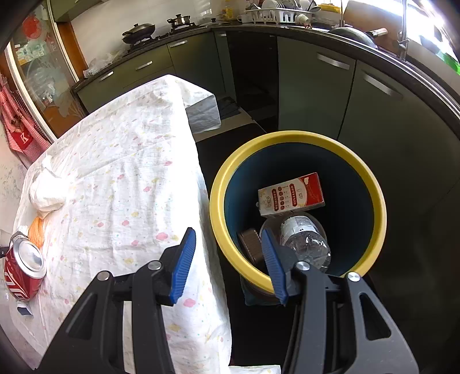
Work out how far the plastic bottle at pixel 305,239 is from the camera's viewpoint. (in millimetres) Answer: 186
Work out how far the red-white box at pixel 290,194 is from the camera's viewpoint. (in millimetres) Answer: 286
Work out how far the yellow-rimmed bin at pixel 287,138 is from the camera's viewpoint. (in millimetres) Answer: 258
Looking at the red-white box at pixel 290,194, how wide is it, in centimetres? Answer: 5.1
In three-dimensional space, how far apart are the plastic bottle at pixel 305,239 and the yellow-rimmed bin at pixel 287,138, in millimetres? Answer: 155
